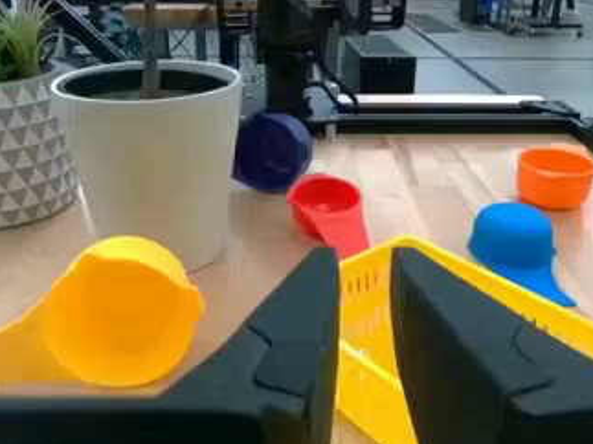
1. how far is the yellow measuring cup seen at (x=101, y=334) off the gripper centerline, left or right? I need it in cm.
From here, 13 cm to the left.
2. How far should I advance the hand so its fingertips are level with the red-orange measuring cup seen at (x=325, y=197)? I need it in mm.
Close to 388 mm.
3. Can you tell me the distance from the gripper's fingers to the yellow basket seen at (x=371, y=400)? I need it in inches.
The yellow basket seen at (x=371, y=400) is 8 in away.
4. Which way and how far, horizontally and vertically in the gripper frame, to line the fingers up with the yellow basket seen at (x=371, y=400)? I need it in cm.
The alignment correction needed for the yellow basket seen at (x=371, y=400) in the tool frame is 1 cm to the right and 14 cm down.
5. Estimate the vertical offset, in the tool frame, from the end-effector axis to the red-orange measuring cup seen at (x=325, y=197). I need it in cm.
For the arm to point straight at the red-orange measuring cup seen at (x=325, y=197), its up/down shift in the gripper frame is 14 cm down.
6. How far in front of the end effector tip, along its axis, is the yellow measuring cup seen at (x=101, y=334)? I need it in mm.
185 mm from the fingertips.
